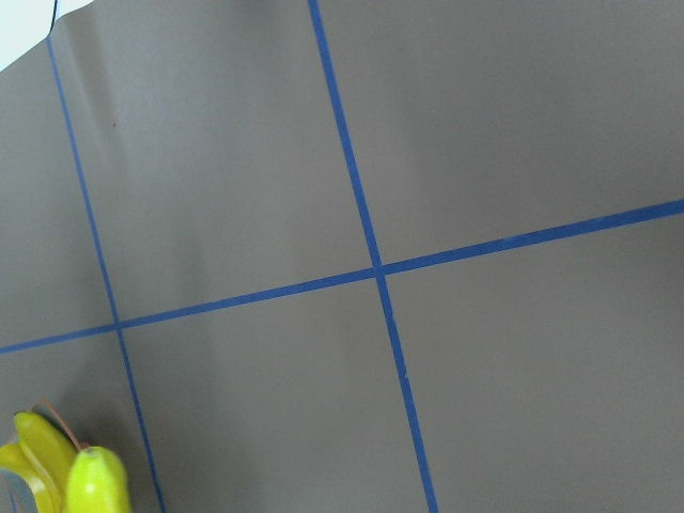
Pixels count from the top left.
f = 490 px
From where this photo was taken, how far away is the surface at (79,231)? No need to be exact.
about 684 mm
Report the depth value at the surface at (357,273). No need to be exact.
about 487 mm
Determine whether the surface at (2,420) is located at a distance greater than 700 mm from the camera.
yes
